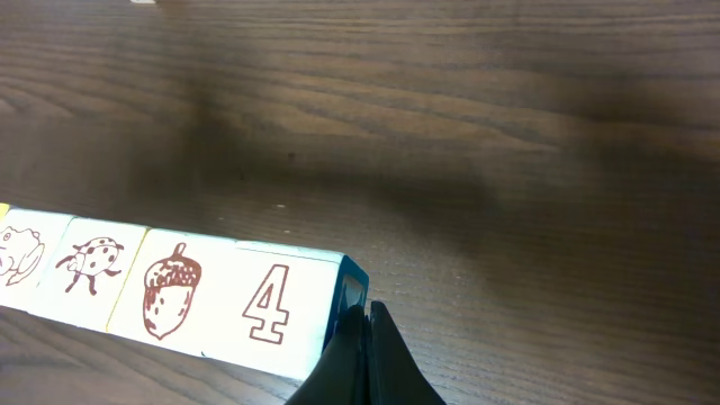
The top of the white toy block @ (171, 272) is 12.4 cm above the table.
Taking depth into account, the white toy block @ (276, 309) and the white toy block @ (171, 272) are 3.4 cm apart.
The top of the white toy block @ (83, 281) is 12.4 cm above the table.
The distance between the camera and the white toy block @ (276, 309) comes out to 9.1 cm.
